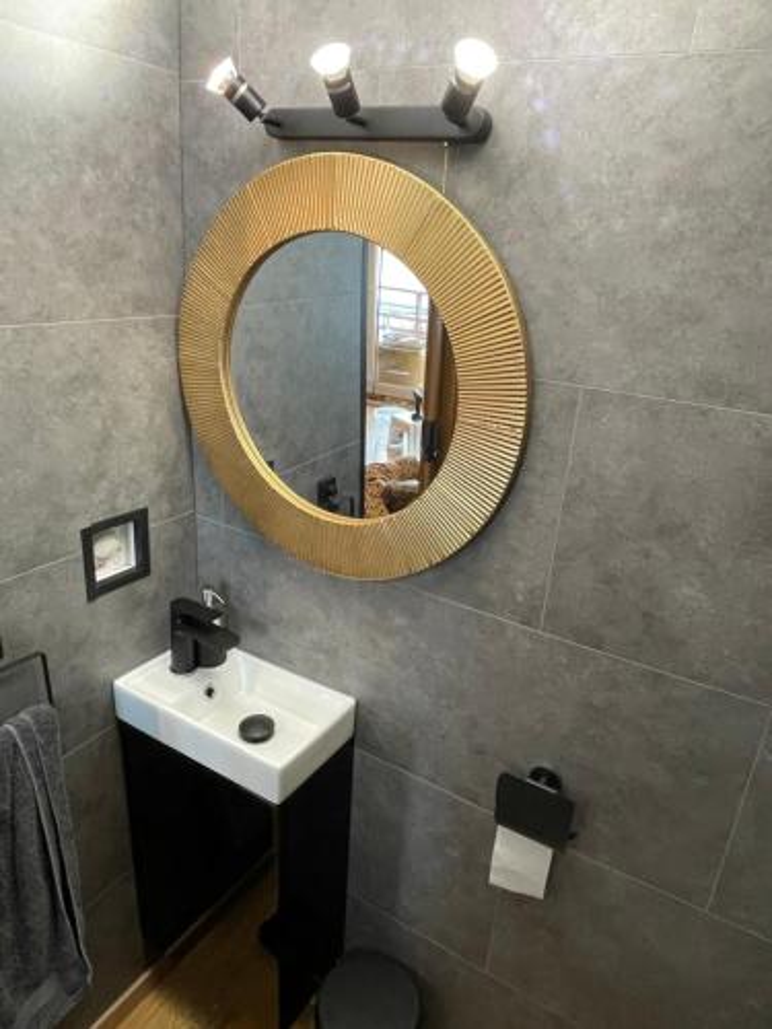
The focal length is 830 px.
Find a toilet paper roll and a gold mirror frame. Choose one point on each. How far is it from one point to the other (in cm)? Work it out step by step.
Toilet paper roll: at (519, 863), depth ≈ 131.3 cm
Gold mirror frame: at (460, 309), depth ≈ 111.2 cm
Gap in the image plane ≈ 83.1 cm
Depth gap = 131.3 − 111.2 = 20.1 cm
Distance = √(gap in the image plane² + depth gap²) = √(83.1² + 20.1²) = 85.5 cm
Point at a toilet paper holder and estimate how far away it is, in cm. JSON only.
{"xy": [536, 807], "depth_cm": 125.3}
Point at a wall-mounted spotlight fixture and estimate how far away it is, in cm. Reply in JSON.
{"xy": [369, 118], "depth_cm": 110.7}
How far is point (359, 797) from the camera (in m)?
1.514
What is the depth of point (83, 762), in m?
1.452
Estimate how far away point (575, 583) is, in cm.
116.5
